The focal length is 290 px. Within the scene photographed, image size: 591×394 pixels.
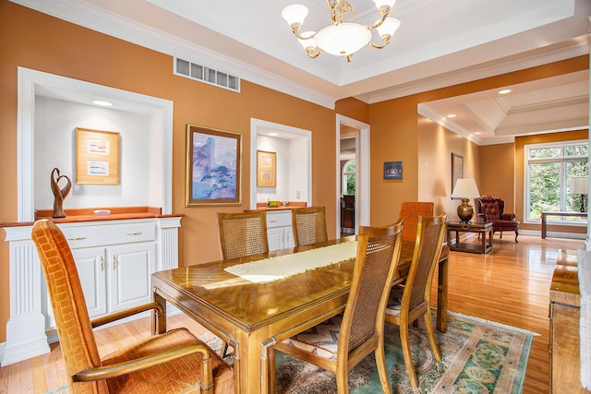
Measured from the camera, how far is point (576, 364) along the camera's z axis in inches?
36.3

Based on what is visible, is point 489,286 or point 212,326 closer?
point 212,326

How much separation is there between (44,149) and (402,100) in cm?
507

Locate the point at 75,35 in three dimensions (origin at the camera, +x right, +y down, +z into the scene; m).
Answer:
(-1.83, -1.34, 2.42)

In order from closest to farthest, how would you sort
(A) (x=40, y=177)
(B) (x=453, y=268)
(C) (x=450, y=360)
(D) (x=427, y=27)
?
1. (C) (x=450, y=360)
2. (A) (x=40, y=177)
3. (D) (x=427, y=27)
4. (B) (x=453, y=268)

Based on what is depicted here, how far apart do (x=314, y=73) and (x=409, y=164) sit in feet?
8.04

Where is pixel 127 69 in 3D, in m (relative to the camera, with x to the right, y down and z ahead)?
(-1.55, -1.18, 2.70)

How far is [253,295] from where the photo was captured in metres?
1.34

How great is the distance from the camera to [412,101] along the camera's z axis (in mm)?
5105

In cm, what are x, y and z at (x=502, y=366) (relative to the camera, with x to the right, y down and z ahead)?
(143, 117, 202)

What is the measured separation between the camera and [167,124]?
2951mm

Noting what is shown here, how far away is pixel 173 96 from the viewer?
9.82ft

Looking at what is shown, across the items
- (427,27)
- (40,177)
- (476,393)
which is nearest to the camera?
(476,393)

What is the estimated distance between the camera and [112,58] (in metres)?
2.60

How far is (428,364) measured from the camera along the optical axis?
6.68ft

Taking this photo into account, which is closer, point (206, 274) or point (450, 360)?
point (206, 274)

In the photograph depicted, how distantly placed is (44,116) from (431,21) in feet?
12.8

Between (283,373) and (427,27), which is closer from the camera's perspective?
(283,373)

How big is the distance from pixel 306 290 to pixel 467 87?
15.1 ft

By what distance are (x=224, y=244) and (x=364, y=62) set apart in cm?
306

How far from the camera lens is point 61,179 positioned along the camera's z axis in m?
2.72

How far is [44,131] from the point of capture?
263 centimetres

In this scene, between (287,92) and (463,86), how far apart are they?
2771 mm
